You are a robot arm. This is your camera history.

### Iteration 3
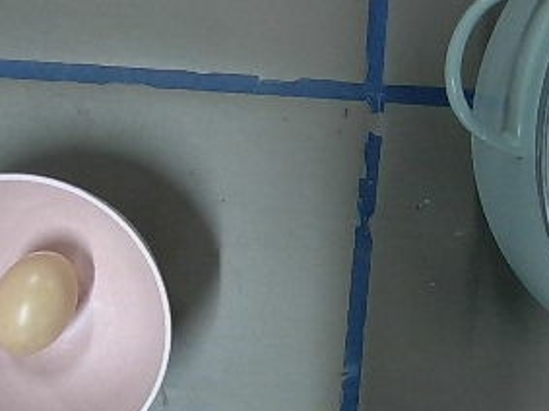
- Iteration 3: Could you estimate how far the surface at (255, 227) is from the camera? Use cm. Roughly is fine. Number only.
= 50
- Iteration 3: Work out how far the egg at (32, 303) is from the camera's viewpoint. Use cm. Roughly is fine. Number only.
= 47

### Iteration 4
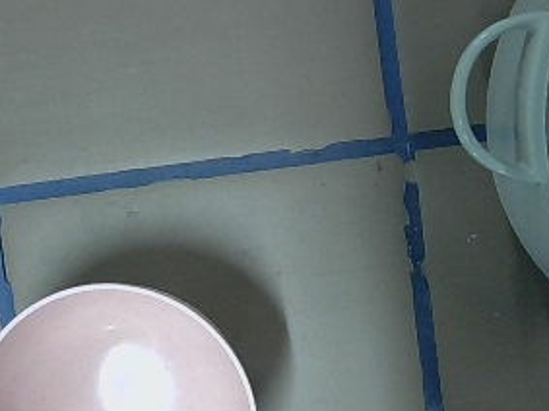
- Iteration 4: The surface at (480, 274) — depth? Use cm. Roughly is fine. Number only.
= 51
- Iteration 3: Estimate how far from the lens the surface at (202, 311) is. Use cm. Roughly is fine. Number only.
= 51
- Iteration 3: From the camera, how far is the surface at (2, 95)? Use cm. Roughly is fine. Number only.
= 49
